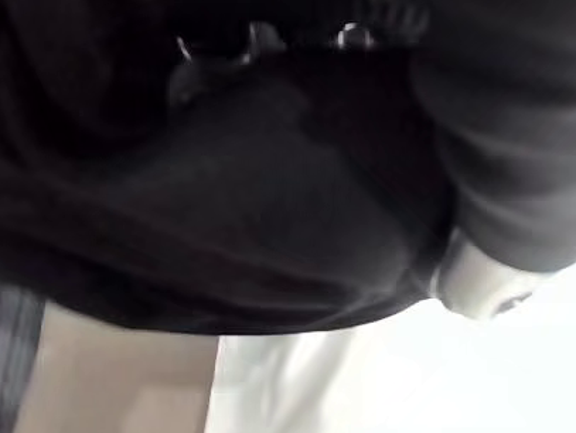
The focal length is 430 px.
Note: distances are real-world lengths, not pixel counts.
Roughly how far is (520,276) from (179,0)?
8.1 cm

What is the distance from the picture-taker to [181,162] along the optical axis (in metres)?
0.088

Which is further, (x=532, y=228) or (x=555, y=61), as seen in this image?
(x=532, y=228)

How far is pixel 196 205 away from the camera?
9.1cm

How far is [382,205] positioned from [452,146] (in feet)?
0.077

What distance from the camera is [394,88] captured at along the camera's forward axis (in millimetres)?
78

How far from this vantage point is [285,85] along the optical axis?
3.20 inches

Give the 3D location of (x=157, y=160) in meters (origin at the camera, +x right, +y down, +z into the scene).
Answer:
(-0.024, -0.011, 0.089)

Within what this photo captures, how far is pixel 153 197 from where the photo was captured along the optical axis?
0.093m

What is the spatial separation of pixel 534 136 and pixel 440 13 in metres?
0.019

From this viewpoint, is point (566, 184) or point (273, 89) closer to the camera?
point (566, 184)

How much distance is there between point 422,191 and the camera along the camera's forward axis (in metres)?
0.081

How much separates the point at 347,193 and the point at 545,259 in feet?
0.128

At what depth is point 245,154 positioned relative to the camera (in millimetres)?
85

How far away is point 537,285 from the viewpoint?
3.05 inches

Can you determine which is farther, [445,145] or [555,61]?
[445,145]

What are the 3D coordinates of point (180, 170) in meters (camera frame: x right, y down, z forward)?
(-0.020, -0.009, 0.089)

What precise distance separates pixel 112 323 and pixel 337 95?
0.089 metres

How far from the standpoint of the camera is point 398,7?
0.203ft

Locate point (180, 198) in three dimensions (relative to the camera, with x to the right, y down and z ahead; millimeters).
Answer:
(-21, -3, 92)
